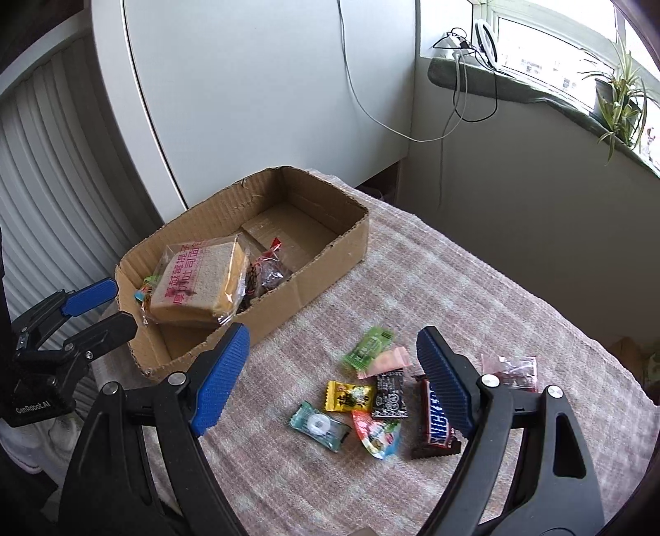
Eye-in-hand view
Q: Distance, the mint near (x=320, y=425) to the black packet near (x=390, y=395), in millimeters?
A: About 61 mm apart.
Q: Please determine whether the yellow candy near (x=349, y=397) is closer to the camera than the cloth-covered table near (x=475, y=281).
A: yes
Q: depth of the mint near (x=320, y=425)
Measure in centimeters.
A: About 17.5 cm from the camera.
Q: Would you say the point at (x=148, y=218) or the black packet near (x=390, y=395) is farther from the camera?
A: The point at (x=148, y=218), I'd say.
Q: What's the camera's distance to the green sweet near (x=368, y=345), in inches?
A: I'd estimate 8.6 in.
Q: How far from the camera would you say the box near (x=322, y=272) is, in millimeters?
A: About 231 mm.
